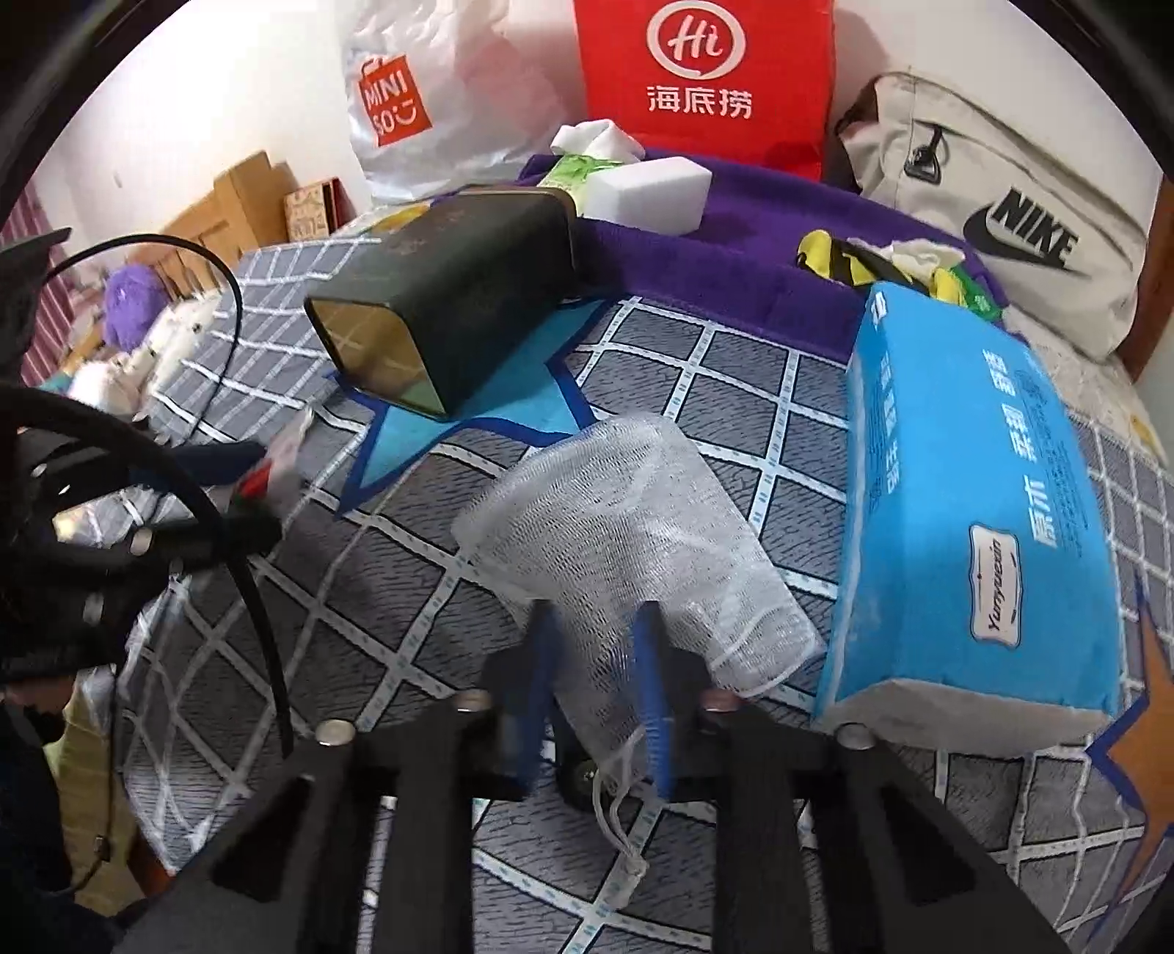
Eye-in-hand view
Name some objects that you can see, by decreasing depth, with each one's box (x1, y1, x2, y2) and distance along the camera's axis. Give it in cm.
1. white sponge block: [583, 156, 712, 236]; 22.5 cm
2. dark green tin box: [305, 187, 577, 418]; 14.5 cm

